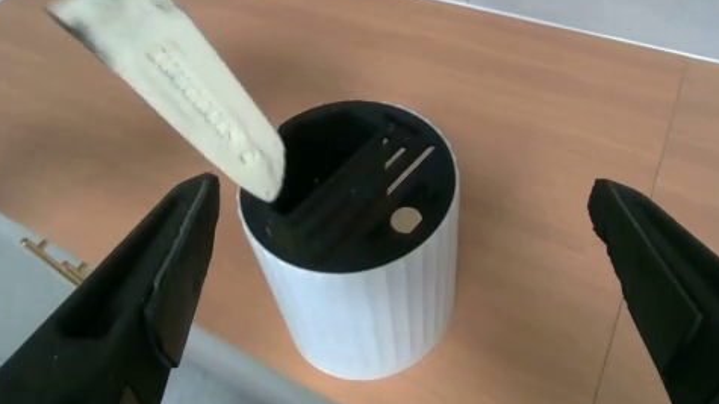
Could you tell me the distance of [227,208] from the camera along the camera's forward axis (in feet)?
1.77

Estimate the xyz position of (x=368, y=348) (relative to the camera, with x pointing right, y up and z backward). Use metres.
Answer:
(0.007, -0.111, -0.373)

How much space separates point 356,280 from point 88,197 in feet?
1.47

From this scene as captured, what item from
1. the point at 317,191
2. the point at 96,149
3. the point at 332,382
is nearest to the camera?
the point at 317,191

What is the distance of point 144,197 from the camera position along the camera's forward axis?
0.59m

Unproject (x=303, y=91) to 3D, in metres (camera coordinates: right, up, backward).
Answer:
(-0.076, 0.151, -0.679)

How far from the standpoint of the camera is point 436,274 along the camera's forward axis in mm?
342

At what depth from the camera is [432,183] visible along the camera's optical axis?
311mm

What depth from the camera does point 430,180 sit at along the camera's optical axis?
0.31 meters

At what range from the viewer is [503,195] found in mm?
533

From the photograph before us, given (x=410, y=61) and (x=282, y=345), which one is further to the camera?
(x=410, y=61)

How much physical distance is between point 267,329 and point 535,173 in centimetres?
33.0

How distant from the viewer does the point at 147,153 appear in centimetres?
63.6

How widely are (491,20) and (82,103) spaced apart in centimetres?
59.5

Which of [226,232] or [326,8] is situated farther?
[326,8]

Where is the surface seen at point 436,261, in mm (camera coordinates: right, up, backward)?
(51, -39, -327)

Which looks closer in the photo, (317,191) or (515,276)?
(317,191)

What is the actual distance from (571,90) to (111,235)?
57.9 centimetres

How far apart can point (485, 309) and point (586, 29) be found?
0.42 m

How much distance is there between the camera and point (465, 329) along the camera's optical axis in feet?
1.46

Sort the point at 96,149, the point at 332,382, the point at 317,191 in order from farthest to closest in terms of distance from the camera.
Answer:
the point at 96,149
the point at 332,382
the point at 317,191

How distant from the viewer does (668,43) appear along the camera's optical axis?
60.0cm

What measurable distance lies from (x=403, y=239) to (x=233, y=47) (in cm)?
57.5
